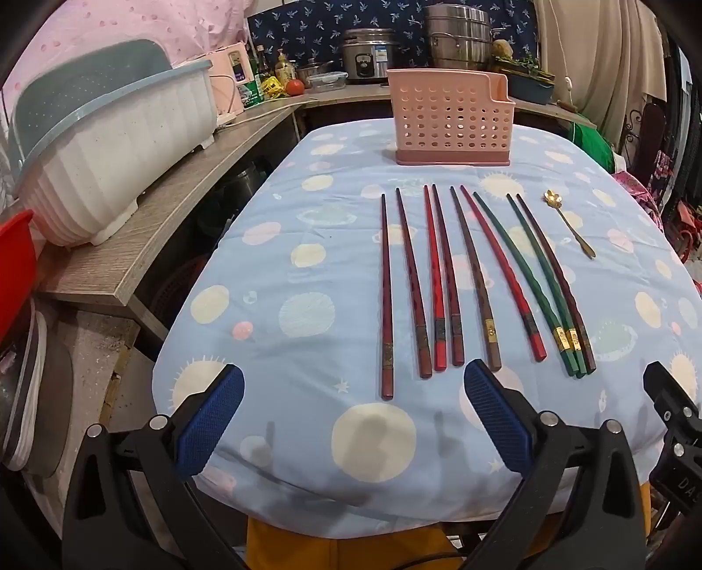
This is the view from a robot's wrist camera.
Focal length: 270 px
Prompt: Depth reading at the spot at pixel (217, 323)? Answer in a sentence.
Response: From the lens, the spot at pixel (217, 323) is about 9 in away.

Prompt: what is distance of the spot at pixel (196, 387) to the camera
Answer in a sentence.
Response: The photo places the spot at pixel (196, 387) at a depth of 7 in.

Prompt: I need to know if the spot at pixel (268, 323) is closer than 3 in to the camera. Return a boolean.
Response: False

Prompt: What's the length of the vector from the spot at pixel (317, 492) to the spot at pixel (400, 340)? Answer in a sentence.
Response: distance from the spot at pixel (317, 492) to the spot at pixel (400, 340) is roughly 5 in

Prompt: Quick one: the spot at pixel (312, 71) or the spot at pixel (229, 185), which is farther out from the camera? Answer in a sentence.
Response: Of the spot at pixel (229, 185) and the spot at pixel (312, 71), the more distant from the viewpoint is the spot at pixel (312, 71).

